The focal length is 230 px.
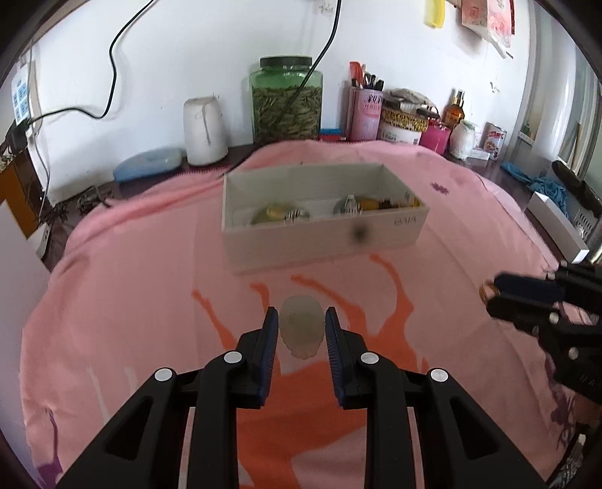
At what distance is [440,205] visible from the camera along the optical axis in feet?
0.904

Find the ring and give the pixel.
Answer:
(484,290)

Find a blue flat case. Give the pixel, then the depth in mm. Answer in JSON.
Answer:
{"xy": [149, 163], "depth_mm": 324}

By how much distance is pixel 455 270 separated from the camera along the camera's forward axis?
0.648ft

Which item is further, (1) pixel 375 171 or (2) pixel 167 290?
(1) pixel 375 171

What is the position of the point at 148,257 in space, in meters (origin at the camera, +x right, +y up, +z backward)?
(-0.155, -0.001, -0.198)

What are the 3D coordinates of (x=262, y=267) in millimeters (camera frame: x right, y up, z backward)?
(-33, -9, -193)

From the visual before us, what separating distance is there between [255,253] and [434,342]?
6.24 inches

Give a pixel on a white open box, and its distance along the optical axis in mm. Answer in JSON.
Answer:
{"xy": [301, 252], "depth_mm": 190}

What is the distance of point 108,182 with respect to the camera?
1.107ft

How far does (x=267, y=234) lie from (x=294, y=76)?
0.907 feet

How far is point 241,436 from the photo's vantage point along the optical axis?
4.11 inches

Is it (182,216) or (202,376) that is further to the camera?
(182,216)

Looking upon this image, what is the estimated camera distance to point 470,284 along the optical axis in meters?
0.185

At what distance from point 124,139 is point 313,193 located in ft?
1.276

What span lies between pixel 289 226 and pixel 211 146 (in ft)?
0.862

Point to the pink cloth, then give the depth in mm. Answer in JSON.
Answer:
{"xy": [131, 301], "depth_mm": 163}

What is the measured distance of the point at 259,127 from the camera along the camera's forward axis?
0.341 metres

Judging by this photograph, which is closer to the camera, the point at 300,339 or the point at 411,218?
the point at 300,339

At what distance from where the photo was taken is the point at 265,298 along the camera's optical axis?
0.577ft

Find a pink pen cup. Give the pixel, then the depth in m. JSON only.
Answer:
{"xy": [365, 112], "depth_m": 0.360}

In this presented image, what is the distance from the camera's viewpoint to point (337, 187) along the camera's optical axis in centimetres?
26.0

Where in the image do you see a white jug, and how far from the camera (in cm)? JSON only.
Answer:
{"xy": [205, 131], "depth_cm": 30.5}
